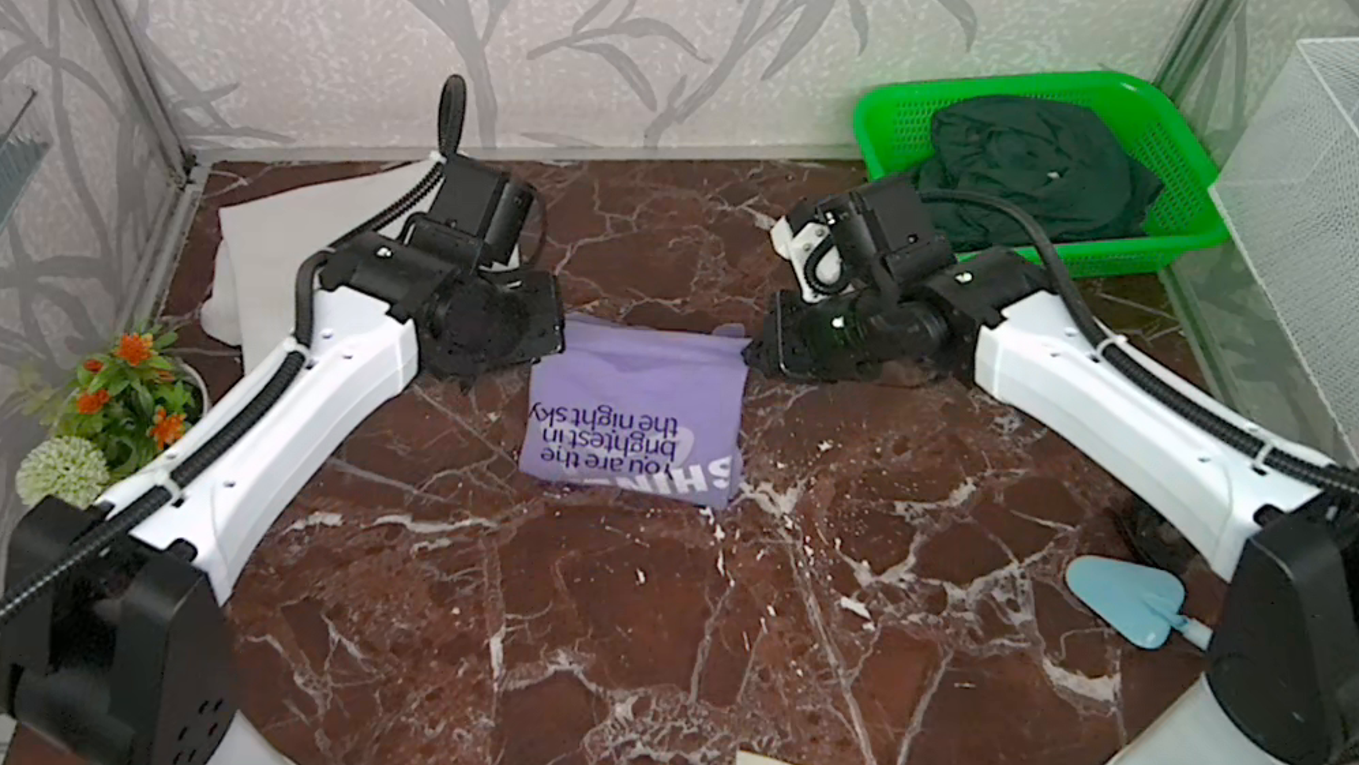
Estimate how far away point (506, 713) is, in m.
0.830
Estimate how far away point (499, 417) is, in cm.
100.8
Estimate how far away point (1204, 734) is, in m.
0.552
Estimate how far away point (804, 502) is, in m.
0.948
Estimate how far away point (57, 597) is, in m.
0.441
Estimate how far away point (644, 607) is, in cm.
89.0
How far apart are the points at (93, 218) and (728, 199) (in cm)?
72.0
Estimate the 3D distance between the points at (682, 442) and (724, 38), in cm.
50.2
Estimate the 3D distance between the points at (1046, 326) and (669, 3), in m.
0.659
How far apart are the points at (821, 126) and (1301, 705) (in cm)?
88.2
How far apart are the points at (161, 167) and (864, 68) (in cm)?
87.3
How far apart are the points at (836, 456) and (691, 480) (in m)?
0.167
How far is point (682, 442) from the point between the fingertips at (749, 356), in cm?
10.3
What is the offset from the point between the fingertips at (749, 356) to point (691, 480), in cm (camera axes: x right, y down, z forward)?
-4.6, 11.7, 4.4
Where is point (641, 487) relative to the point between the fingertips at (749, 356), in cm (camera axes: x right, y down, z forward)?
-9.1, 12.5, 5.4
